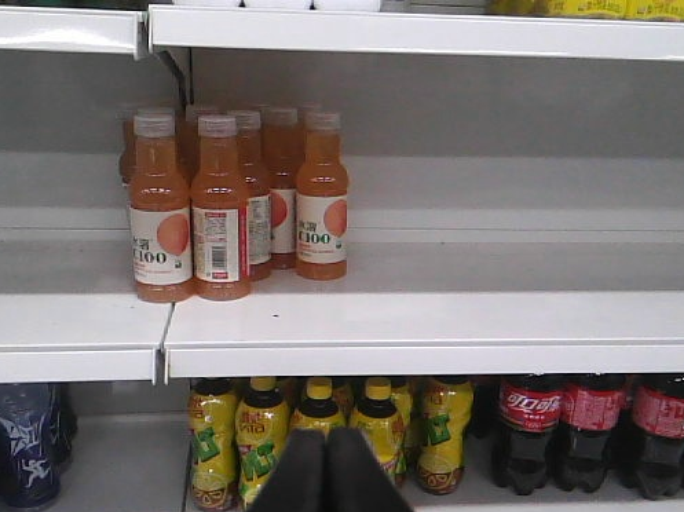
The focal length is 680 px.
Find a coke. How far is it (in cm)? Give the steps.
Location: (527, 395)
Edge pixels: (500, 429), (551, 436)
Apparent size = √((551 − 500)² + (436 − 429)²) = 51 px
Real size ≈ 6.4 cm
Depth = focal length × real size / apparent size = 680 × 6.4 / 51 = 85.3 cm
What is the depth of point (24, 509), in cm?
86.6
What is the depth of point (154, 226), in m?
0.72
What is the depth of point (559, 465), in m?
0.93
